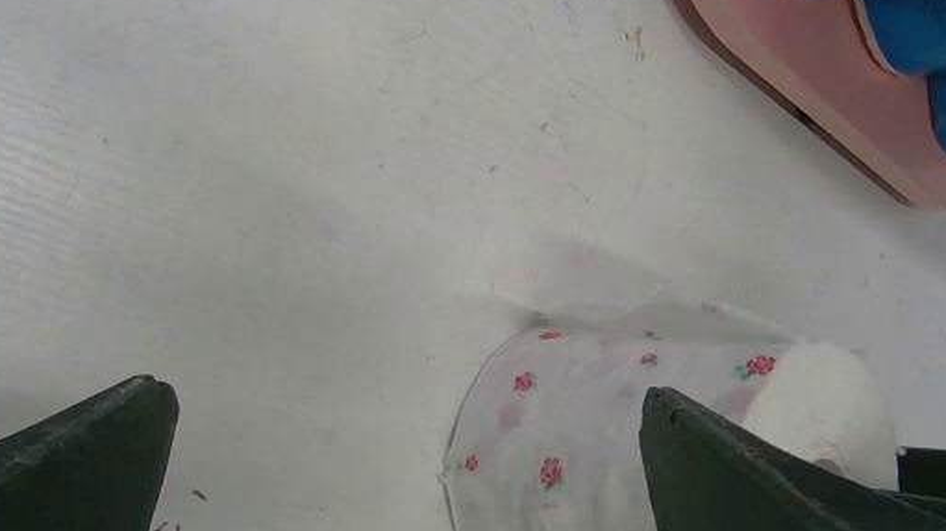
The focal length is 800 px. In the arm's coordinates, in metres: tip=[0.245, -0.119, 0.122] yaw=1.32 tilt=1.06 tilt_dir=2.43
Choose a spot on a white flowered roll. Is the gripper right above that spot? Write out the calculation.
White flowered roll: pixel (547, 487)
Where the gripper would land: (174, 365)
Gap right in the image ~ 0.106 m
Gap up in the image ~ -0.041 m
Image right, in the arm's axes = (cos(yaw), sin(yaw)) = (cos(1.32), sin(1.32)) = (0.248, 0.969)
Image up, in the arm's axes = (-sin(yaw), cos(yaw)) = (-0.969, 0.248)
Move = gap right * image right + gap up * image up = 0.106 * (0.248, 0.969) + (-0.041) * (-0.969, 0.248) = (0.066, 0.093) m
Target = tip + move = (0.245, -0.119) + (0.066, 0.093) = (0.311, -0.026) m
Distance to move = sqrt(0.066**2 + 0.093**2) = 0.114 m
Lined up (within 0.02 m)? 0.114 >= 0.02, so no
